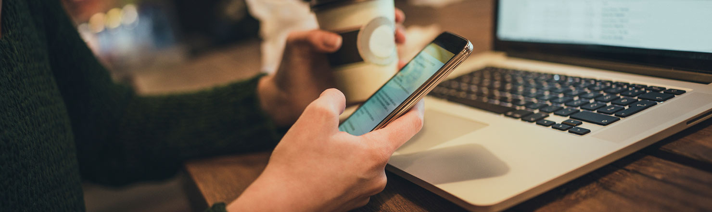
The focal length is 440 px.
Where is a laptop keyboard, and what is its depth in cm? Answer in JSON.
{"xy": [551, 97], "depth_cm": 39.1}
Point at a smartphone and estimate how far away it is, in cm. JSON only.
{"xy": [409, 84], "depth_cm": 32.3}
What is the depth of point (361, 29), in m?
0.38
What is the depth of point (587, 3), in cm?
44.5
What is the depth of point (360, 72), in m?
0.40
